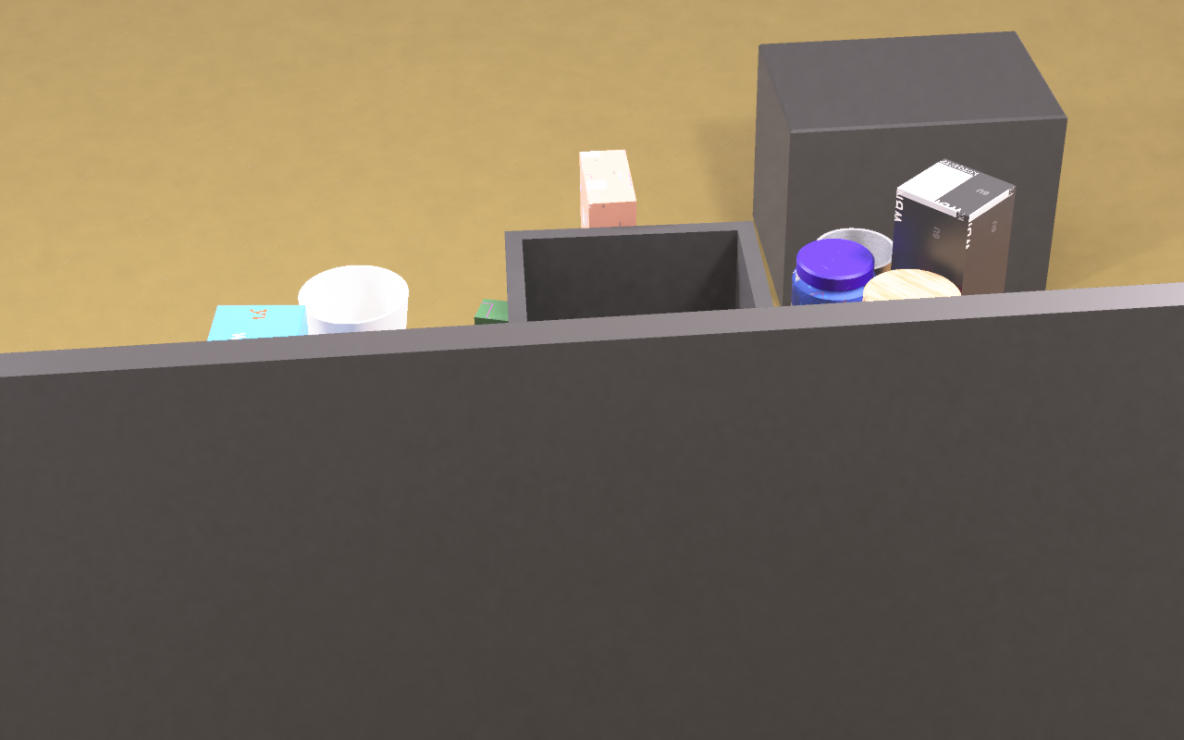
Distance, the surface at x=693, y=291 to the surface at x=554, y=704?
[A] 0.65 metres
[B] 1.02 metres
[A] 0.65 metres
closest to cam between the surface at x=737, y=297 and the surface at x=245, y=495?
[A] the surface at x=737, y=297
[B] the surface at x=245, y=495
[B] the surface at x=245, y=495
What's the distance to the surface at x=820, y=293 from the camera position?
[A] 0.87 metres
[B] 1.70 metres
[B] 1.70 metres
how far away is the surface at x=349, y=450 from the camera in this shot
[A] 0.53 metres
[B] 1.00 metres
[B] 1.00 metres
